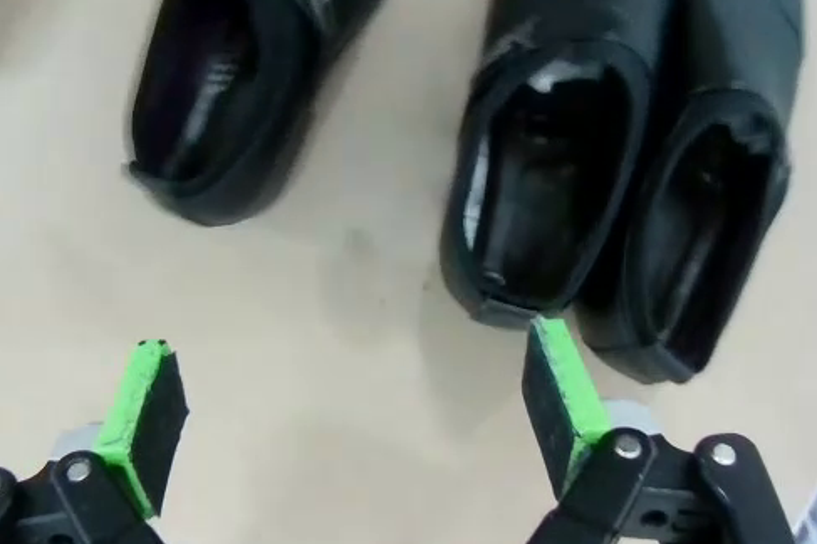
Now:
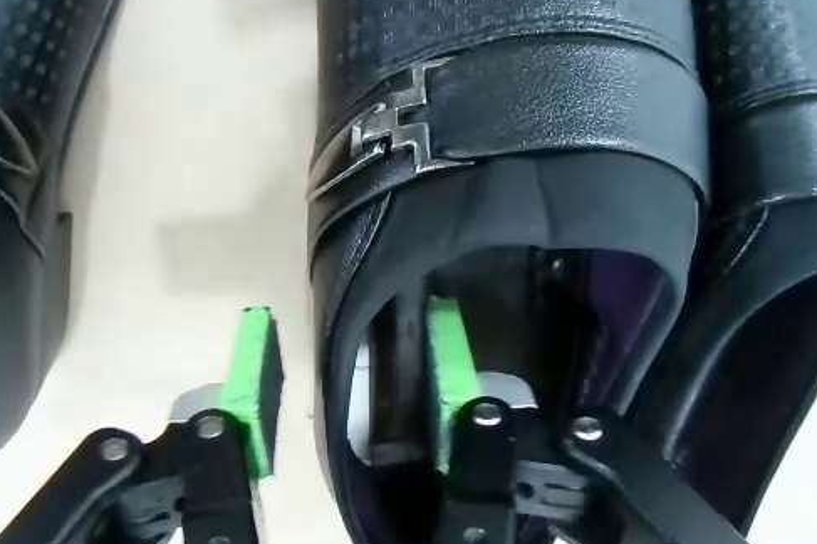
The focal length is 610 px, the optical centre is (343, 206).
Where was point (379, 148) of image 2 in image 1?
[510, 45]
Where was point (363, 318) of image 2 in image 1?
[492, 110]
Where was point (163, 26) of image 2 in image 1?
[400, 22]
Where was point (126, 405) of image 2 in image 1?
[300, 256]
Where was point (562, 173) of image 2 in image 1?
[583, 47]
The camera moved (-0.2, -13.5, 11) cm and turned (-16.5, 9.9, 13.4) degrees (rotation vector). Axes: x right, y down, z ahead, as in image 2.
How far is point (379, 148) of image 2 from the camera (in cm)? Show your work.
Same point in image 1: (510, 45)
Lens distortion: too large to triangulate
Depth by eye ≈ 11.2 cm
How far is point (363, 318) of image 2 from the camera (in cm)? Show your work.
Same point in image 1: (492, 110)
Lens distortion: small
With the camera's turn undone = (492, 110) rotated by (16.5, -9.9, -13.4) degrees = (344, -101)
Shift in y = -101 − 318 = -419 px
Pixels from centre = -101 − 206 = -307 px
Depth = (focal length × move down − pixels from centre × move ahead) ÷ shift = (610 × (-13.5) − (-307) × 11) ÷ (-419) = (-8235 − (-3377)) ÷ (-419) = -4858 ÷ (-419) = 11.6 cm
